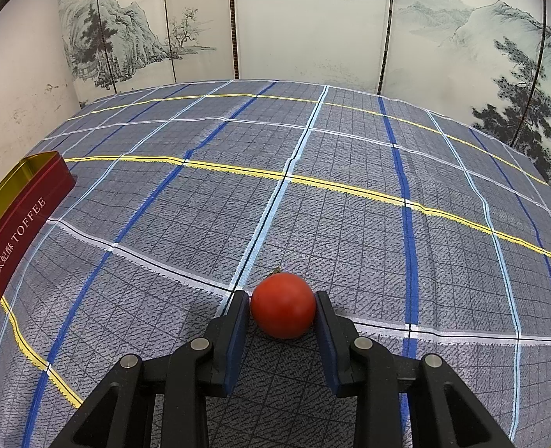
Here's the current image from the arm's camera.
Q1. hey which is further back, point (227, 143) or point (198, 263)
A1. Point (227, 143).

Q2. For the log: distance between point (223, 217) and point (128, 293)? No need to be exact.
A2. 86 millimeters.

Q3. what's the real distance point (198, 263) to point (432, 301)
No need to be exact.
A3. 150 millimeters.

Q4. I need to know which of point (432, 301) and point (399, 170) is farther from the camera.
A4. Point (399, 170).

